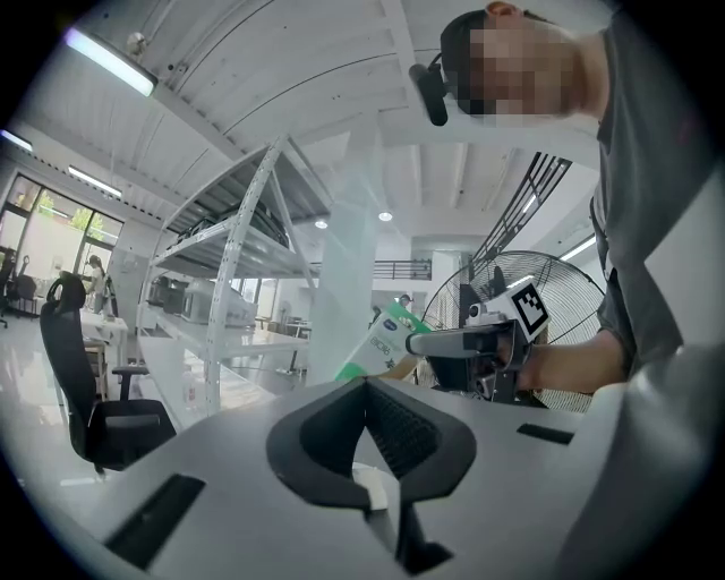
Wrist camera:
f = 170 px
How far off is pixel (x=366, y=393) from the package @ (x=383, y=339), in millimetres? ~102 mm
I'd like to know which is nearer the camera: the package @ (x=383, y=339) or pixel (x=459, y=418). pixel (x=459, y=418)
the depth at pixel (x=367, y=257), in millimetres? ~912 mm
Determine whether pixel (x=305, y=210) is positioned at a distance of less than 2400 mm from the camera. yes
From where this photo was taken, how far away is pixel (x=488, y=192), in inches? ~193.5 in
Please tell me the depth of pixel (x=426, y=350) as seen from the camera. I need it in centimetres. ~17.9 cm
